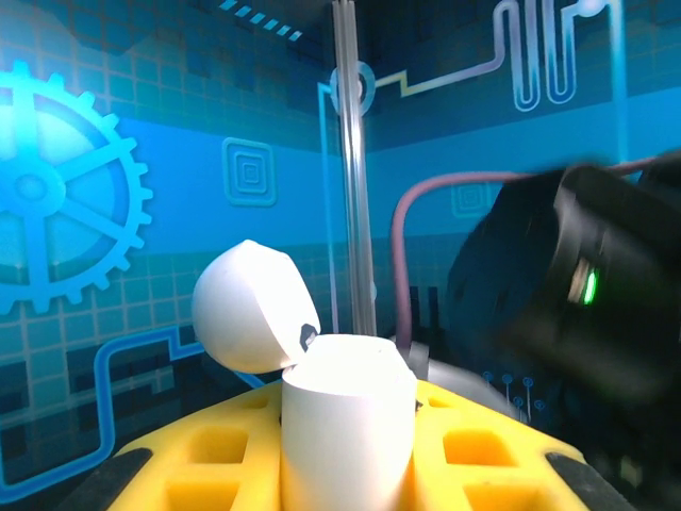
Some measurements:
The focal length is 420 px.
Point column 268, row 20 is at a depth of 77 cm.
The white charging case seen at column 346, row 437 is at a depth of 6 cm.
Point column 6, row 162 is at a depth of 46 cm.
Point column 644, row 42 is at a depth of 61 cm.
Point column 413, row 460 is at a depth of 6 cm.
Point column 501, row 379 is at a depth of 77 cm.
